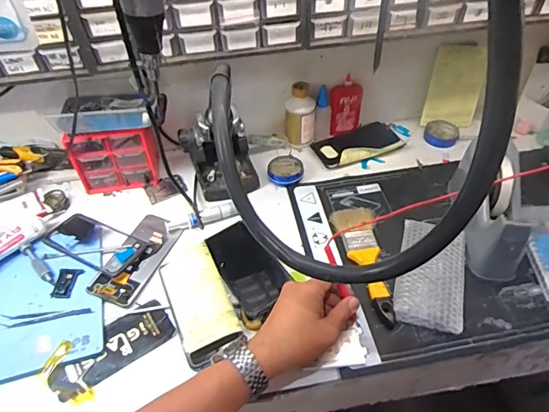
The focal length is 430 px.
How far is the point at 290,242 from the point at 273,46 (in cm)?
28.6

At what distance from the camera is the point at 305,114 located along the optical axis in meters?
0.749

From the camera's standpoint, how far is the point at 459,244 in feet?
2.027

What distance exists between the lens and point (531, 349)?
56.6 centimetres

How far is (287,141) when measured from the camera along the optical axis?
80.1 centimetres

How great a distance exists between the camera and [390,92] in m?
0.796

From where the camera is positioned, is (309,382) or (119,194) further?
(119,194)

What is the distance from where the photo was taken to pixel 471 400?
1.110 metres

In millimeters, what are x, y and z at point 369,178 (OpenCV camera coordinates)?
(166, -48, 743)

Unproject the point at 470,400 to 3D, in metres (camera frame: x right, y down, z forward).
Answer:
(0.512, 0.508, 1.114)

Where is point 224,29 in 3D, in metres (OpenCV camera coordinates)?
(-0.064, -0.229, 0.552)

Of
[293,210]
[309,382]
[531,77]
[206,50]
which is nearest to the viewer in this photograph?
[309,382]

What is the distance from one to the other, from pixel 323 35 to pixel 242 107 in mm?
254

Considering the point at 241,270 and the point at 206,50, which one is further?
the point at 241,270

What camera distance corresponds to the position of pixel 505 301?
22.65 inches

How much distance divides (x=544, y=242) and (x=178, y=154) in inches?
24.74

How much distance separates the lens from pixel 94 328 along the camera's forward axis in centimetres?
56.6

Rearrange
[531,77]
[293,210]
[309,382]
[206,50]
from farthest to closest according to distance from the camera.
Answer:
[531,77], [293,210], [206,50], [309,382]

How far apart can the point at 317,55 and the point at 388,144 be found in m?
0.213

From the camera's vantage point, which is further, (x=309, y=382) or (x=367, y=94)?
(x=367, y=94)

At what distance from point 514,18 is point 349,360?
1.378 ft

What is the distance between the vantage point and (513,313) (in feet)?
1.846

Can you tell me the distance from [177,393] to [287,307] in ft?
0.486
